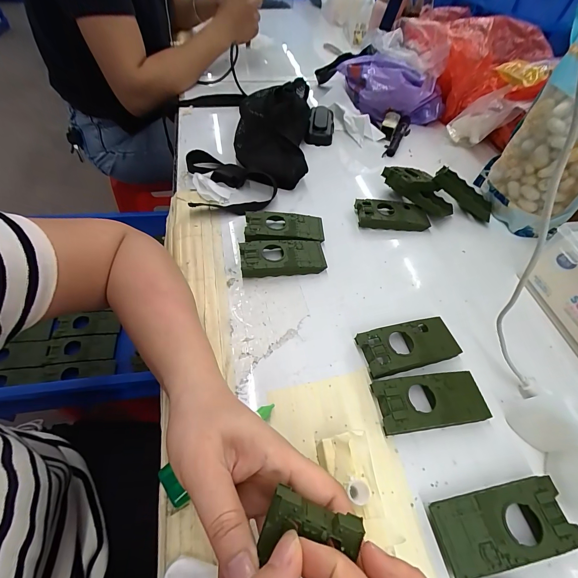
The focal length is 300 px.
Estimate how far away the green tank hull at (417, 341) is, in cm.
31.9
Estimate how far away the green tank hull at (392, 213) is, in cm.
44.0
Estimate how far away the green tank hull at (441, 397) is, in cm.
28.5
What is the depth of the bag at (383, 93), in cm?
62.2
